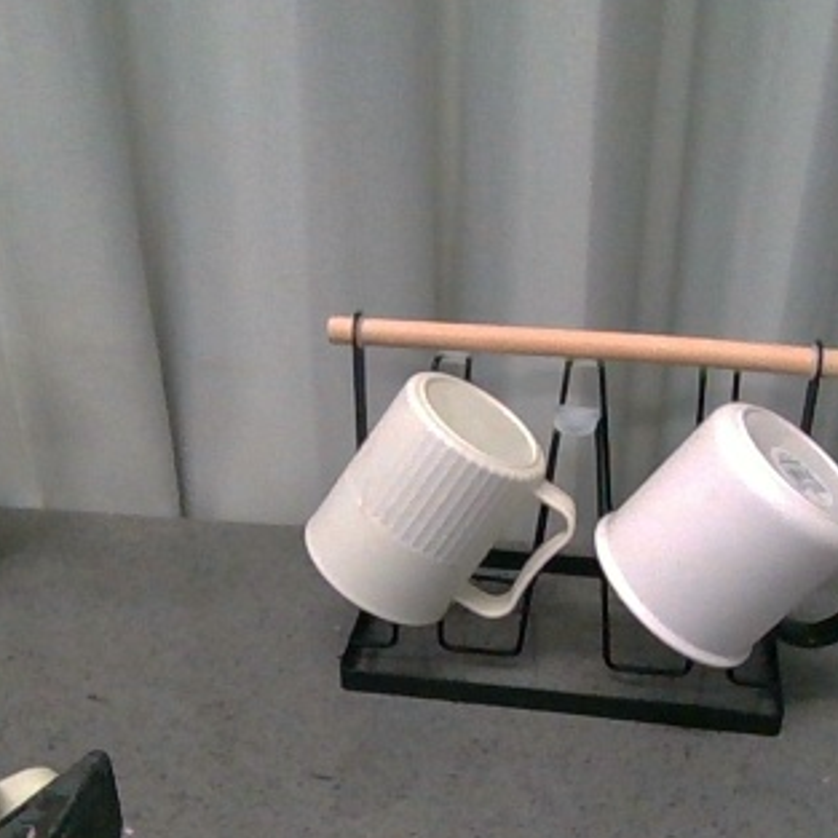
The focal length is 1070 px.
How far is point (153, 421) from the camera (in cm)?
68.1
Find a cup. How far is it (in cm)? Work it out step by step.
Location: (408, 520)
Edge pixels: (375, 615), (519, 418)
Apparent size = sqrt((519 - 375)**2 + (615 - 418)**2) = 244 px
True size ~ 11.6 cm
Depth = focal length * true size / apparent size = 1070 * 11.6 / 244 = 50.9 cm
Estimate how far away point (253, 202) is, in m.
0.596
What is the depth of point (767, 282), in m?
0.603
